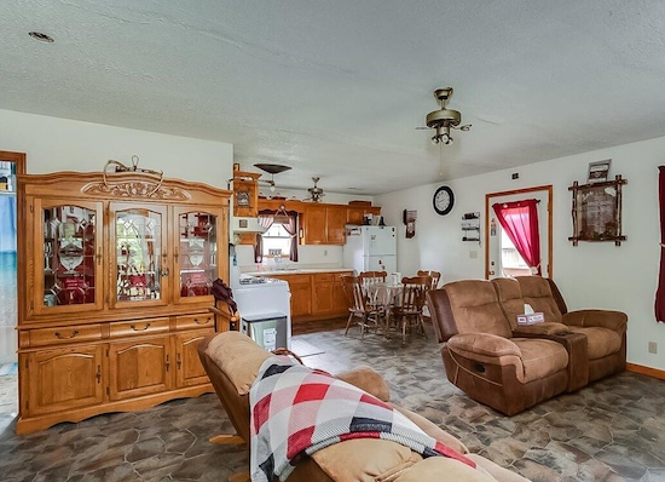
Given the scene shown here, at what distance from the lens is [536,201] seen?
16.3ft

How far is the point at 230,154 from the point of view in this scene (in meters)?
4.05

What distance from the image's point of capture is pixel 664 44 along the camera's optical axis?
80.1 inches

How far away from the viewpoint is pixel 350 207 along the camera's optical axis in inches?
312

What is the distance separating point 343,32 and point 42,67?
6.21 ft

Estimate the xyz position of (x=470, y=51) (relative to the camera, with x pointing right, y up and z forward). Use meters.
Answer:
(0.79, 1.08, 2.11)

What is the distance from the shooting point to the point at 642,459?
2366mm

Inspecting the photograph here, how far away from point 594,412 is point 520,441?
37.1 inches

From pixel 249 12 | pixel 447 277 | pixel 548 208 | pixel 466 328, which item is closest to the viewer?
pixel 249 12

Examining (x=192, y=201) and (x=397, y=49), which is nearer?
(x=397, y=49)

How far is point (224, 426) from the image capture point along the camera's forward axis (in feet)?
9.48

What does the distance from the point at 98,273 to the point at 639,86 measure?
4.36m

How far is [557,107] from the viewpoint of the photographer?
2.96m

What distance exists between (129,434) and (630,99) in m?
4.59

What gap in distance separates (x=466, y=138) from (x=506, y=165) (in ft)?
5.40

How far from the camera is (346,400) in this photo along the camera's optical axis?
997 millimetres

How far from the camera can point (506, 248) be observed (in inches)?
216

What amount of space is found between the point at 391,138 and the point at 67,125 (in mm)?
2978

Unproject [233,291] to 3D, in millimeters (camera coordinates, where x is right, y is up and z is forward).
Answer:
(-1054, -541, 3984)

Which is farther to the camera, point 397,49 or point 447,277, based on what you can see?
point 447,277

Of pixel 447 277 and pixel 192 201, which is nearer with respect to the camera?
pixel 192 201

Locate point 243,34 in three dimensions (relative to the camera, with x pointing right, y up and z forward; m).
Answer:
(-0.46, 1.08, 1.97)

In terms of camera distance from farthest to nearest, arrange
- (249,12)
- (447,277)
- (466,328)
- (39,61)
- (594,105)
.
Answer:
(447,277) > (466,328) > (594,105) > (39,61) > (249,12)
